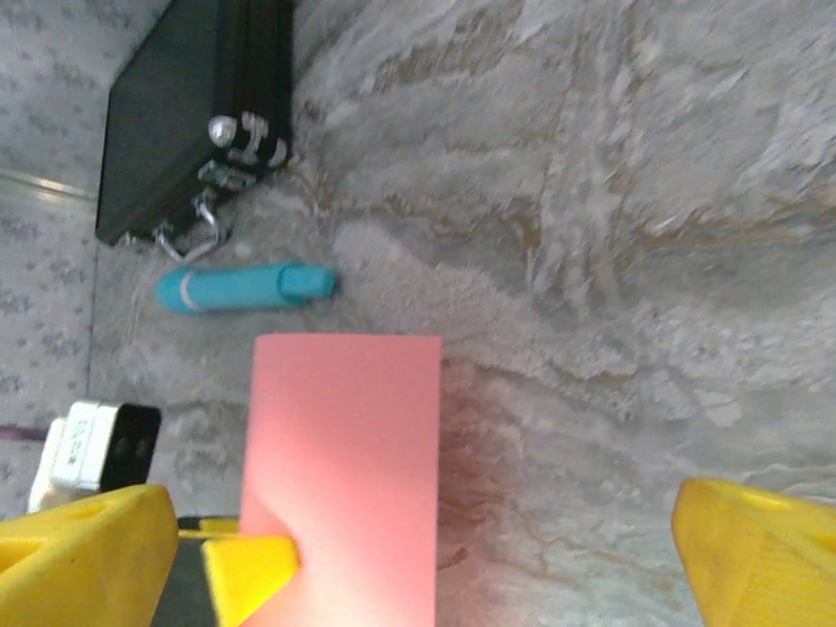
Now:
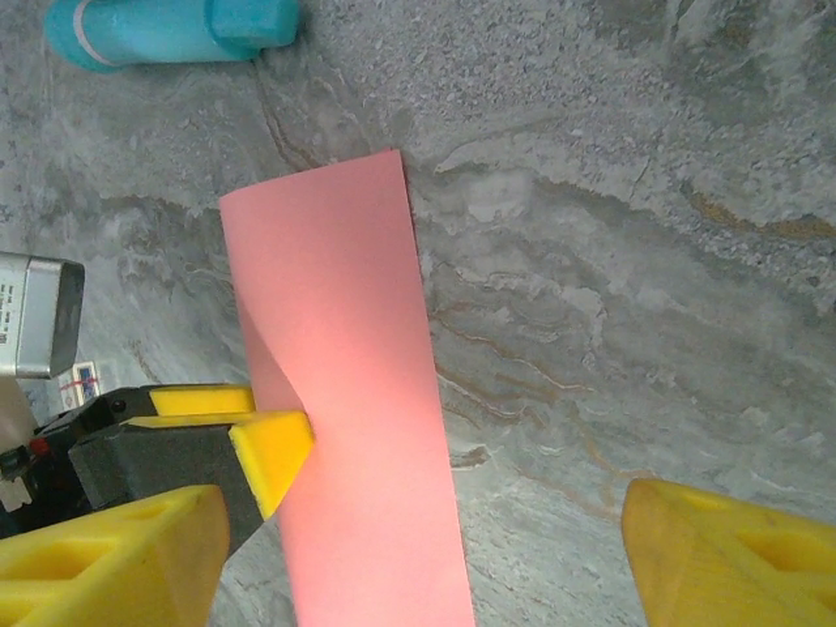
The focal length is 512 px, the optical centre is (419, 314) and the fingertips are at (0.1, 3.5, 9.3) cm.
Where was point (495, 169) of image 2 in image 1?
[454, 362]
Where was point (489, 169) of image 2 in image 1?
[451, 362]
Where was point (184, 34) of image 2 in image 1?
[260, 292]
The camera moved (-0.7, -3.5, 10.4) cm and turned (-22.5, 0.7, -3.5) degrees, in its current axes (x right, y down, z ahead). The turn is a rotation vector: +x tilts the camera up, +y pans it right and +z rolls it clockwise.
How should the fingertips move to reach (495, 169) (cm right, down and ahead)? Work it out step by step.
Same point in image 1: (454, 362)
Lens distortion: small
Corrected for the turn = (454, 362) rotated by (22.5, -0.7, 3.5) degrees = (452, 158)
Shift in x = 452 − 495 = -43 px
Pixels from centre = 452 − 419 = 33 px
Depth = (focal length × move right − pixels from centre × move ahead) / shift = (512 × (-0.7) − 33 × 10.4) / (-43) = (-358.4 − 343.2) / (-43) = -701.6 / (-43) = 16.3 cm
Right of the camera = (x − centre x) × depth / focal length = (495 − 419) × 16.3 / 512 = 2.4 cm
Down from the camera = (y − centre y) × depth / focal length = (169 − 314) × 16.3 / 512 = -4.6 cm
Offset = (right, down, depth) − fingertips = (2.4, -4.6, 16.3) − (0.1, 3.5, 9.3) = (2.3, -8.1, 7.0) cm
Between the fingers? no
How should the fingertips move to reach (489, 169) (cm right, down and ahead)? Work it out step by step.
Same point in image 1: (451, 362)
Lens distortion: small
Corrected for the turn = (451, 362) rotated by (22.5, -0.7, 3.5) degrees = (449, 158)
Shift in x = 449 − 489 = -40 px
Pixels from centre = 449 − 419 = 30 px
Depth = (focal length × move right − pixels from centre × move ahead) / shift = (512 × (-0.7) − 30 × 10.4) / (-40) = (-358.4 − 312) / (-40) = -670.4 / (-40) = 16.8 cm
Right of the camera = (x − centre x) × depth / focal length = (489 − 419) × 16.8 / 512 = 2.3 cm
Down from the camera = (y − centre y) × depth / focal length = (169 − 314) × 16.8 / 512 = -4.8 cm
Offset = (right, down, depth) − fingertips = (2.3, -4.8, 16.8) − (0.1, 3.5, 9.3) = (2.2, -8.3, 7.5) cm
Between the fingers? no
